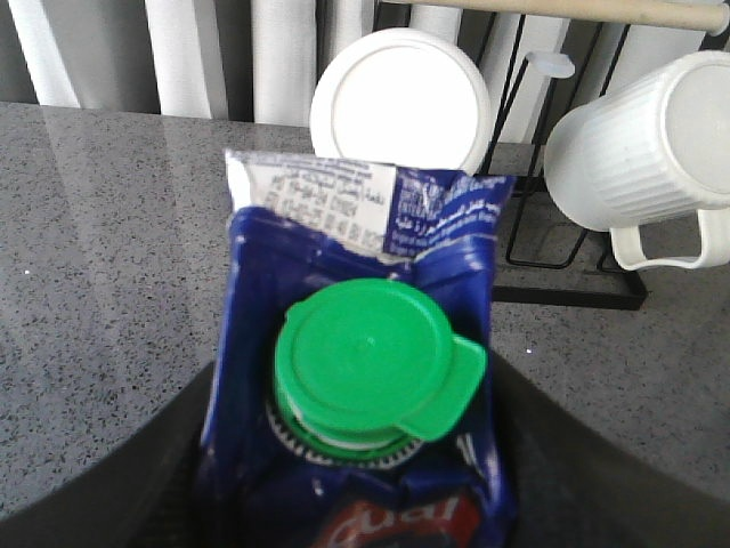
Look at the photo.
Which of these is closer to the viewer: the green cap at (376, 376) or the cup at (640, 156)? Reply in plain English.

Between the green cap at (376, 376) and the cup at (640, 156), the one more in the foreground is the green cap.

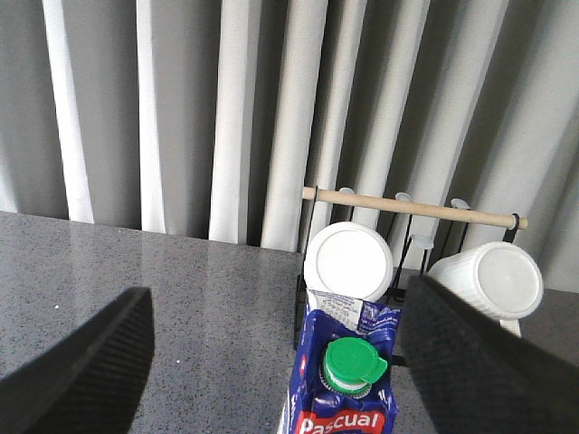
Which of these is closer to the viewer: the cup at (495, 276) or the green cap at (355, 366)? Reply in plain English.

Between the cup at (495, 276) and the green cap at (355, 366), the one more in the foreground is the green cap.

